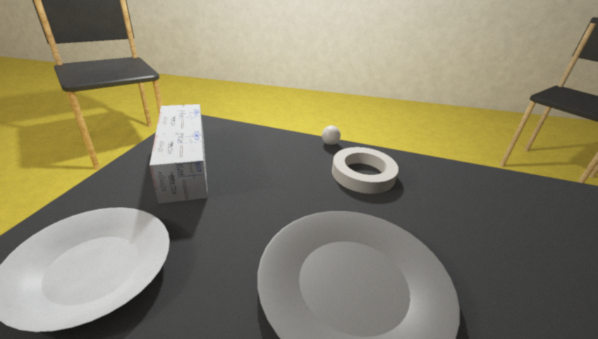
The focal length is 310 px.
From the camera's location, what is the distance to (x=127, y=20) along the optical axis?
1.783m

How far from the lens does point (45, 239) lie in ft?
1.262

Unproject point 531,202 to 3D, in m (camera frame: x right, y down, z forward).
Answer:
(0.399, 0.056, 0.540)

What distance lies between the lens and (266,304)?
33.1 centimetres

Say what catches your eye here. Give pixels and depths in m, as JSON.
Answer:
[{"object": "box", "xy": [179, 155], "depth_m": 0.465}, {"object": "plate", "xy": [355, 282], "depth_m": 0.376}]

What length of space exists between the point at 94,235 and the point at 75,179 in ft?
4.920

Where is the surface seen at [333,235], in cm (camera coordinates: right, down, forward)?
(4.8, 9.1, 43.4)

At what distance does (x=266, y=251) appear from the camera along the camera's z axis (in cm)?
39.0

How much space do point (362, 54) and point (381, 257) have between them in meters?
2.635

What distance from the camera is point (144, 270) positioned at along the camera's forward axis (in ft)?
1.184

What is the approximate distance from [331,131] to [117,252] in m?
0.425

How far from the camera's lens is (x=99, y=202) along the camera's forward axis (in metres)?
0.471

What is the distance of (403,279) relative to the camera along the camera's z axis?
1.259 ft

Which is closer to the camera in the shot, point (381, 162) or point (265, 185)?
point (265, 185)

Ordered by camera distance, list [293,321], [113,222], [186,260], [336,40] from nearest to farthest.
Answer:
[293,321]
[186,260]
[113,222]
[336,40]

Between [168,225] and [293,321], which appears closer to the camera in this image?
[293,321]

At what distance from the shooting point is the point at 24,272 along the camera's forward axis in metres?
0.349

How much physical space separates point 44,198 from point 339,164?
1.574m
